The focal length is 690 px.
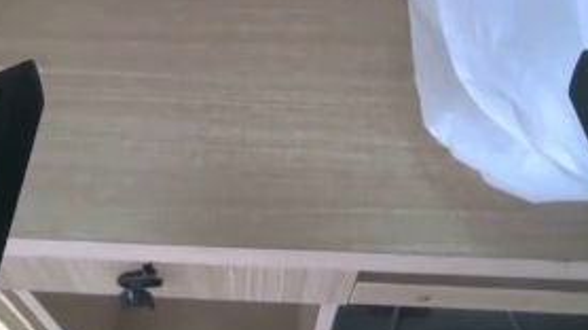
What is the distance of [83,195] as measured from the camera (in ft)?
1.38

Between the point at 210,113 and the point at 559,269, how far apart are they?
0.23m

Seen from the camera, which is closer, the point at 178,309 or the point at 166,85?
the point at 166,85

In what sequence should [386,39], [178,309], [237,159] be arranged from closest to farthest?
[237,159]
[386,39]
[178,309]

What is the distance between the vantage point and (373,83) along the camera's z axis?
1.570 ft

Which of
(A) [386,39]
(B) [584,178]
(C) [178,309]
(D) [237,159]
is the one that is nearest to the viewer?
(B) [584,178]

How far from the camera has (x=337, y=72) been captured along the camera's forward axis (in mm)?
480

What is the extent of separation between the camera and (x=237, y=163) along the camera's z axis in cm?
43.9

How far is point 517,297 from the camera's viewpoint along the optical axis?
0.53 m

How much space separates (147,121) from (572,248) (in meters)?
0.27

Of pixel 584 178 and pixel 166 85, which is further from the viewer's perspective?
pixel 166 85

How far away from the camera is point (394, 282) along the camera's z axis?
0.51m

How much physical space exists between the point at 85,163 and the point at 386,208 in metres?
0.19

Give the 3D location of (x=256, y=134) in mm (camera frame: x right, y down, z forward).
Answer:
(-25, -20, 451)

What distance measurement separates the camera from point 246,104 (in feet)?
1.51

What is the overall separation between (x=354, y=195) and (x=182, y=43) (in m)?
0.16

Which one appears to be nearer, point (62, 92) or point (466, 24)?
point (466, 24)

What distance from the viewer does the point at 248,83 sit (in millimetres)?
470

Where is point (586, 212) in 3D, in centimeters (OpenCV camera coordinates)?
(17.8, 2.8, 44.5)

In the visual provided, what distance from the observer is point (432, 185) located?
1.454 ft

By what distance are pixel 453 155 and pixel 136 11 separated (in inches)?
9.60

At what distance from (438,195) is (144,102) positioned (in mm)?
197

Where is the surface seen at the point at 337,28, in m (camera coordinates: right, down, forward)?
(0.030, -0.098, 0.500)
